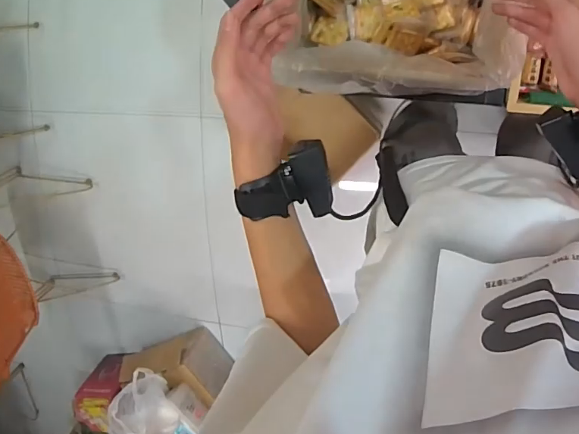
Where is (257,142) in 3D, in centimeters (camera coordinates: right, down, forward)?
(-2.8, -6.4, 40.2)

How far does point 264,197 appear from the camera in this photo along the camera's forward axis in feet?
1.365

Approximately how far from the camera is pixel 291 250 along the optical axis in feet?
1.448

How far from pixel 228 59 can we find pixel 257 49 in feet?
0.267

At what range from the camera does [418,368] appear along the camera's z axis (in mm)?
281

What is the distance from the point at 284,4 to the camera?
0.405 m

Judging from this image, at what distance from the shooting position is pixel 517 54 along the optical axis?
487 mm

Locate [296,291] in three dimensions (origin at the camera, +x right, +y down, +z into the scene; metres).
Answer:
(0.005, 0.071, 0.445)

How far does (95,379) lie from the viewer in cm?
185.3

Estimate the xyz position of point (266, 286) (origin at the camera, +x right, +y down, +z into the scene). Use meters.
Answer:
(-0.023, 0.068, 0.449)

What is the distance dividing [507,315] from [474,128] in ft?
3.523

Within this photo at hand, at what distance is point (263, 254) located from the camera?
44.3 cm

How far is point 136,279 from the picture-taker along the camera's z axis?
1.823m

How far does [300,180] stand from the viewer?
43.7 cm
